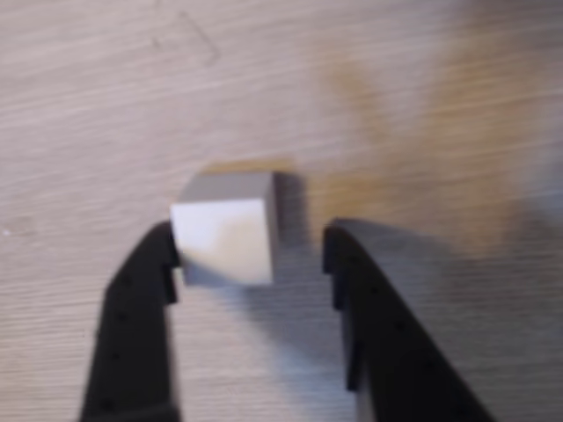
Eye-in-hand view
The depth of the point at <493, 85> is thirteen centimetres.
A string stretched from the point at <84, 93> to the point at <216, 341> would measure eleven centimetres.
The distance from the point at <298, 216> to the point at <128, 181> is six centimetres.
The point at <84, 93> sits fourteen centimetres from the camera.
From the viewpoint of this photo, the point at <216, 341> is fifteen centimetres away.
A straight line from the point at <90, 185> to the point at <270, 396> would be twelve centimetres long.
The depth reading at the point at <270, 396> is sixteen centimetres.
